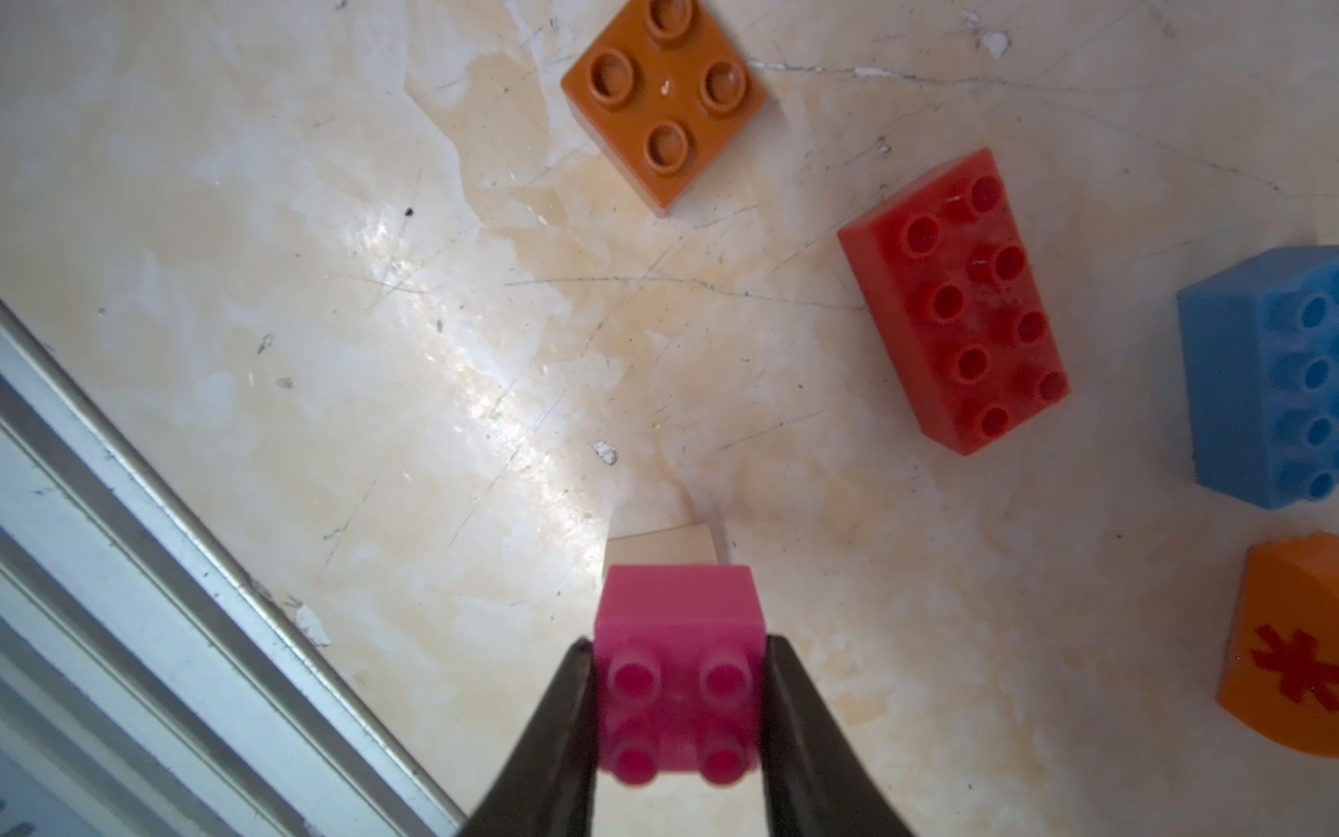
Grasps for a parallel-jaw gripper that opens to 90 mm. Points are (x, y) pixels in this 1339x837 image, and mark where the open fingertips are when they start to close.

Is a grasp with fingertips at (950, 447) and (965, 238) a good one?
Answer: No

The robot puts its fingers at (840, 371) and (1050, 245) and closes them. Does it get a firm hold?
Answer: Yes

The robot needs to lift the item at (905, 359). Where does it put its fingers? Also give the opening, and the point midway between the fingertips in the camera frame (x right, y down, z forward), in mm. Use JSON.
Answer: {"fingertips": [[854, 365], [1036, 250]], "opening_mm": 57, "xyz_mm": [75, -26, 129]}

